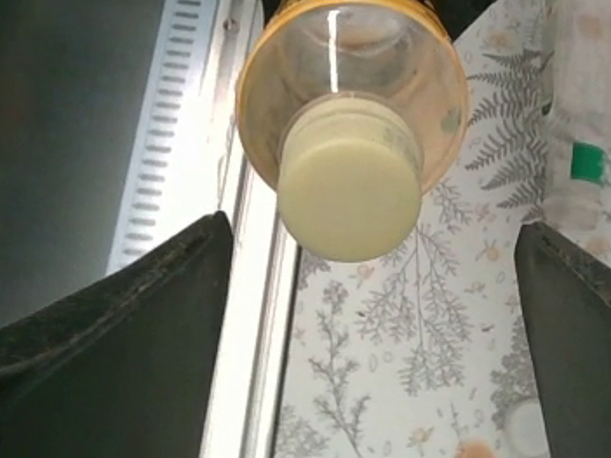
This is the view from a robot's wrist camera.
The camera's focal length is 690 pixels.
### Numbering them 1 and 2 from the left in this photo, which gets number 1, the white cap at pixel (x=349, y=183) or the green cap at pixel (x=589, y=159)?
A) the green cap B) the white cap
B) the white cap

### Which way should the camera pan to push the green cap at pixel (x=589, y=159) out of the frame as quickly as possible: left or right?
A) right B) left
B) left

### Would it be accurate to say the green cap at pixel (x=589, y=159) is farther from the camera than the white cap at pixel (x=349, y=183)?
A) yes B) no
A) yes

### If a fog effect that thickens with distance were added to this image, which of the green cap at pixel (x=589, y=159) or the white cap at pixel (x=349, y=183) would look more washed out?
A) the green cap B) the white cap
A) the green cap

